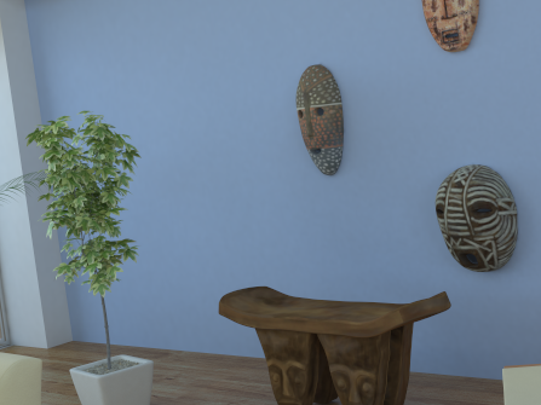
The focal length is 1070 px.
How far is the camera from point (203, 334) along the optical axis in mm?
5991

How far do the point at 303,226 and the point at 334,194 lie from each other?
0.90 ft

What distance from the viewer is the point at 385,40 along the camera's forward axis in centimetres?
488

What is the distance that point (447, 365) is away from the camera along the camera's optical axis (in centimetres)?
496

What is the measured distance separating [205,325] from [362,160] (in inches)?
58.4

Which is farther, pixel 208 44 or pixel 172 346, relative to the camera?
pixel 172 346

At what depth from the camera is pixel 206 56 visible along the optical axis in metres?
5.64

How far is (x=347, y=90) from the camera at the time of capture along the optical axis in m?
5.07

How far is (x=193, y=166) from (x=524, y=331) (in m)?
2.03

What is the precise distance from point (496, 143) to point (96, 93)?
2629mm

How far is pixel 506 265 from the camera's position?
15.3ft

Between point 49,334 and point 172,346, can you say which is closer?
point 172,346

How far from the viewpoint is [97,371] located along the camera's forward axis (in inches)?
193

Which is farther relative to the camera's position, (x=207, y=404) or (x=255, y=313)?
(x=207, y=404)

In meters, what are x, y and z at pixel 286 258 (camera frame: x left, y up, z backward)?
(-0.08, -0.28, -5.50)

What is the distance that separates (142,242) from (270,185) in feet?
3.57

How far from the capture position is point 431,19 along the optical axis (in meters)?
4.67

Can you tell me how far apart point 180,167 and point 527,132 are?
209 centimetres

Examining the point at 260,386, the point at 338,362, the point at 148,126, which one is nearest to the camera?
the point at 338,362

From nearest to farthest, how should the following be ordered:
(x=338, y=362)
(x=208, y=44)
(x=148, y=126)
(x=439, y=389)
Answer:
1. (x=338, y=362)
2. (x=439, y=389)
3. (x=208, y=44)
4. (x=148, y=126)

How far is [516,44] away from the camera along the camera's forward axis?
4.47 meters

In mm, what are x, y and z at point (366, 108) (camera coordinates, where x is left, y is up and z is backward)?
(-442, 440, -5016)

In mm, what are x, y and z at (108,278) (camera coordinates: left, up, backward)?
(724, -340, -4778)
